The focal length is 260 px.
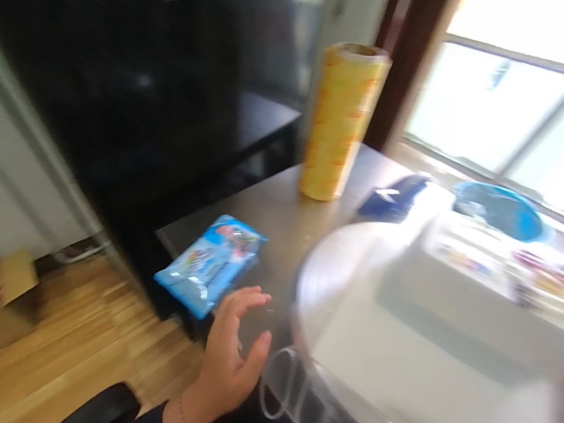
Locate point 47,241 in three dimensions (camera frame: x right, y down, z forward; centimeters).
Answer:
(-101.8, 12.9, 112.5)

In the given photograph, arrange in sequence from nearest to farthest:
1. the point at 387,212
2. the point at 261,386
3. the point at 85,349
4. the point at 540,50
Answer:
the point at 261,386 → the point at 387,212 → the point at 540,50 → the point at 85,349

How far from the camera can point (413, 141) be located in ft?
7.24

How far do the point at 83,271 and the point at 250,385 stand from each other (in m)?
1.31

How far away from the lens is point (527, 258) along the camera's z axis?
240mm

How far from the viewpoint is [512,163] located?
1934 millimetres

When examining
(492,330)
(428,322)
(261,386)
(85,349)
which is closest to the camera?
(492,330)

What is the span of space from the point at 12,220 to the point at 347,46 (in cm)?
139.2

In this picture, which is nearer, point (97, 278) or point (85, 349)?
point (85, 349)

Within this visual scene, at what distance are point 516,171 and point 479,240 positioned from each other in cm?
227.5

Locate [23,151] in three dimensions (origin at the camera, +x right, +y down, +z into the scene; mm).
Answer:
(-958, -224, 963)

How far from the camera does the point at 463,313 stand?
271 millimetres

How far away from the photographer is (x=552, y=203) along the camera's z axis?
1691 mm

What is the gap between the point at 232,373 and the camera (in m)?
0.25

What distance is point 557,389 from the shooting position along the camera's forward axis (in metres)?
0.42

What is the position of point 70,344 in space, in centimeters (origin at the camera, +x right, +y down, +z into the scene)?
(-83.9, 52.7, 102.7)

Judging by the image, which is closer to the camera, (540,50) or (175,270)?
(175,270)

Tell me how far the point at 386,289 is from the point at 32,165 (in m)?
1.33

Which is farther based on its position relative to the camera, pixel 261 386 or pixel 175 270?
pixel 175 270

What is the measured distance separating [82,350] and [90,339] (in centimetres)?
4.5

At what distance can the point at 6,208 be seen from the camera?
3.375 ft

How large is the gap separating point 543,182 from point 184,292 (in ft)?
7.77

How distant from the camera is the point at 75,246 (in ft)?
4.07
